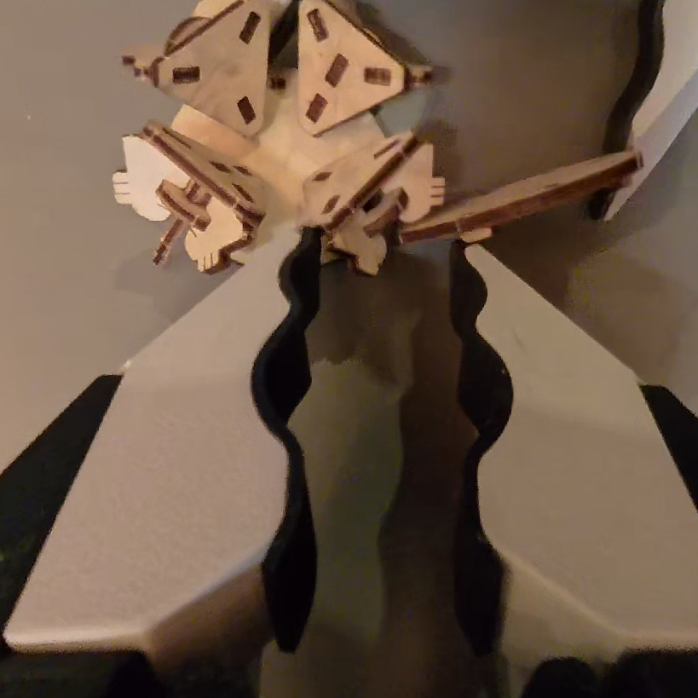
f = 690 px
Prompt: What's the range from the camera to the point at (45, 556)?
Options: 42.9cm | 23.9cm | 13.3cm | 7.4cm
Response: 7.4cm

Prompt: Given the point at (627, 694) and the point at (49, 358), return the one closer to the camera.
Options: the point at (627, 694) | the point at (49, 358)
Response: the point at (627, 694)

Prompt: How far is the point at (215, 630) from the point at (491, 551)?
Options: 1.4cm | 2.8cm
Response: 2.8cm

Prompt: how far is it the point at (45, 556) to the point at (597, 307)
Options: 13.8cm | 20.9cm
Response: 13.8cm

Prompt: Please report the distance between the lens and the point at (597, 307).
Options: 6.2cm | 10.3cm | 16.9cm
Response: 16.9cm

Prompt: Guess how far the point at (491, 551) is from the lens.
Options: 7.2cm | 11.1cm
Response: 7.2cm

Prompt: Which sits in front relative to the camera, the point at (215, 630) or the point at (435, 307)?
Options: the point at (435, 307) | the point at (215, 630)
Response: the point at (215, 630)

